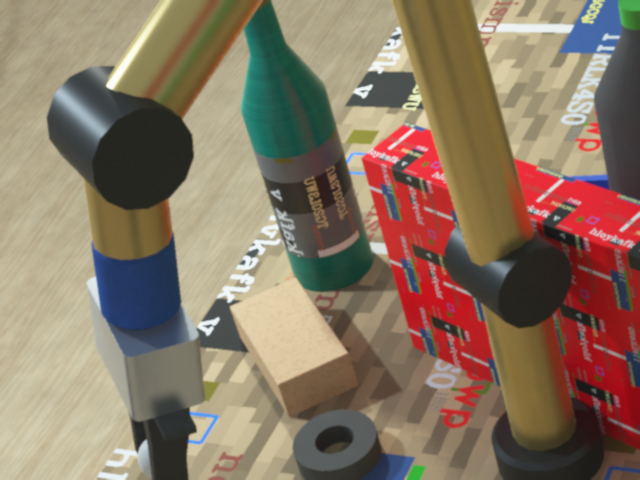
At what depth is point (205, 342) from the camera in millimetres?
1566

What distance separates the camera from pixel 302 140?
148.6 centimetres

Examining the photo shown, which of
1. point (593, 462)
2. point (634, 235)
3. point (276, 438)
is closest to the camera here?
point (634, 235)

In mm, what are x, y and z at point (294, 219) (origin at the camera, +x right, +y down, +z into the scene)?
(-22, -18, 1537)

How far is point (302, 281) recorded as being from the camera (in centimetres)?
158.9

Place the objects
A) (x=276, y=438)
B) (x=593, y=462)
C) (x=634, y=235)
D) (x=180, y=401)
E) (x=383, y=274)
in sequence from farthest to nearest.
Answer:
(x=383, y=274) → (x=276, y=438) → (x=593, y=462) → (x=634, y=235) → (x=180, y=401)

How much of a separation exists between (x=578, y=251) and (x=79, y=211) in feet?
5.950

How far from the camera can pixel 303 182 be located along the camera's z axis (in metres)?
1.510

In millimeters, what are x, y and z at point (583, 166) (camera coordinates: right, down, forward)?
(247, -69, 1639)

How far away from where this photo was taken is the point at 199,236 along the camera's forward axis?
2809 millimetres

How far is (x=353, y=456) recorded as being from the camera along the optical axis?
137.5 cm

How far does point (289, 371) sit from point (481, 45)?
425 mm

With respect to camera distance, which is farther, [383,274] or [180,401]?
[383,274]

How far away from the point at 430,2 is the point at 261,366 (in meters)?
0.506

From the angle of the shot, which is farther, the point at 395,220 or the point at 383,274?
the point at 383,274

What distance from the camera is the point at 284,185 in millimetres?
1515

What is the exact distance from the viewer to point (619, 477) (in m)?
1.315

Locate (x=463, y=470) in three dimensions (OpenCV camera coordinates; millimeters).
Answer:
(112, 180, 1361)

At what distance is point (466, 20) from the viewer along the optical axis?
1.093 meters

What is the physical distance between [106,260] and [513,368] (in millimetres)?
360

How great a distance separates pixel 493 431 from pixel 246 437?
22.5 cm

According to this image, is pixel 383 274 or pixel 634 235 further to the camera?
pixel 383 274

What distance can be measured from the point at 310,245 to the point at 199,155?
1.472 metres
